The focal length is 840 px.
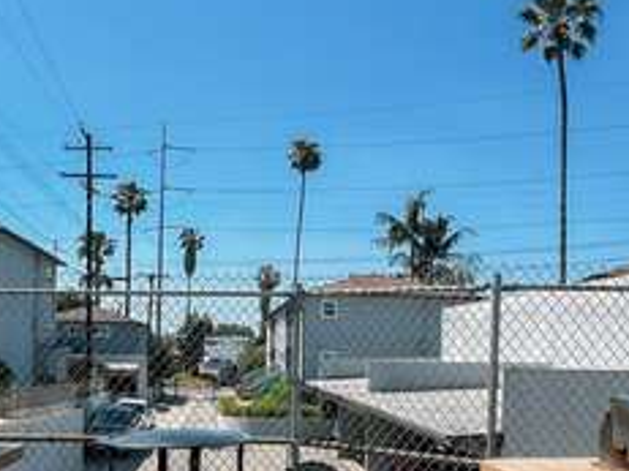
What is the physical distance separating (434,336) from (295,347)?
27779mm

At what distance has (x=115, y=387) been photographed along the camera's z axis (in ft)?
38.1

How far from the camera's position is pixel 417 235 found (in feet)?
189

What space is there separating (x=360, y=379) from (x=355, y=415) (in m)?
4.56

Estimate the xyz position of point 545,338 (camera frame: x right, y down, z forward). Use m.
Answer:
(5.38, 2.50, 19.77)

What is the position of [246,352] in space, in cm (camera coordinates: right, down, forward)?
(-424, 737, 5134)

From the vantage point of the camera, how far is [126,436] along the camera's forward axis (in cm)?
383

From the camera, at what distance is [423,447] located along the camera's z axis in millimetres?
13377

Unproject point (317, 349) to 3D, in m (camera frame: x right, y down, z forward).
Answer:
(0.09, 5.05, 36.04)

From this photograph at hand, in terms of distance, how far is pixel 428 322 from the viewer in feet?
105

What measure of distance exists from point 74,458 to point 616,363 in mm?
11216

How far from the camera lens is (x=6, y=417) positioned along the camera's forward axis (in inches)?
438

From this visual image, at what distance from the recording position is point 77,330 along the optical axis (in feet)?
131

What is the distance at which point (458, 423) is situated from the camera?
11671 millimetres

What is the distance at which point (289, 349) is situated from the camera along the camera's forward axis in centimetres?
519
